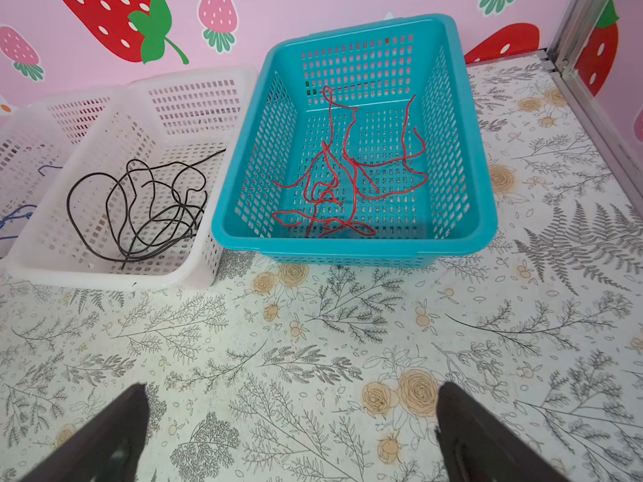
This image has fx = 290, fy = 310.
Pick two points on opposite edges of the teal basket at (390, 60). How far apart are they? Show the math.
True size ≈ 26.3 cm
Edges: (226, 177), (478, 130)
Apparent size = √((478 − 226)² + (177 − 130)²) = 256 px
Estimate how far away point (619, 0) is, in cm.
39.3
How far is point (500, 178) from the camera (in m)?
0.371
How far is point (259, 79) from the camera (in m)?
0.421
